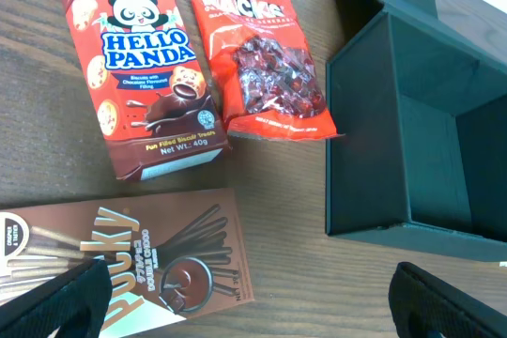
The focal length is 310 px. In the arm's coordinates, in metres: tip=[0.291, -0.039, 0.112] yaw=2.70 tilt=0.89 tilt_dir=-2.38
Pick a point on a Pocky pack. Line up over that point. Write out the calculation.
Pocky pack: at (165, 238)
Going straight down, the gripper lands at: (178, 278)
Gap right in the picture ≈ -0.010 m
Gap up in the picture ≈ 0.023 m
Picture right, in the arm's axes = (cos(yaw), sin(yaw)) = (cos(2.70), sin(2.70)) = (-0.904, 0.427)
Picture up, in the arm's axes = (-sin(yaw), cos(yaw)) = (-0.427, -0.904)
Move = gap right · picture right + gap up · picture up = -0.010 · (-0.904, 0.427) + 0.023 · (-0.427, -0.904) = (-0.001, -0.025) m
Goal = tip + move = (0.291, -0.039) + (-0.001, -0.025) = (0.290, -0.064) m
Distance to move = √((-0.001)² + (-0.025)²) = 0.025 m
Lined up before the move (within 0.02 m)? 0.025 ≥ 0.02, so no
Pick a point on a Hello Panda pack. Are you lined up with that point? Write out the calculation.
Hello Panda pack: at (161, 125)
Going straight down, the gripper lands at: (178, 278)
Gap right in the picture ≈ -0.022 m
Gap up in the picture ≈ 0.088 m
Picture right, in the arm's axes = (cos(yaw), sin(yaw)) = (cos(2.70), sin(2.70)) = (-0.904, 0.427)
Picture up, in the arm's axes = (-sin(yaw), cos(yaw)) = (-0.427, -0.904)
Move = gap right · picture right + gap up · picture up = -0.022 · (-0.904, 0.427) + 0.088 · (-0.427, -0.904) = (-0.018, -0.089) m
Goal = tip + move = (0.291, -0.039) + (-0.018, -0.089) = (0.273, -0.128) m
Distance to move = √((-0.018)² + (-0.089)²) = 0.091 m
Lined up (within 0.02 m)? 0.091 ≥ 0.02, so no
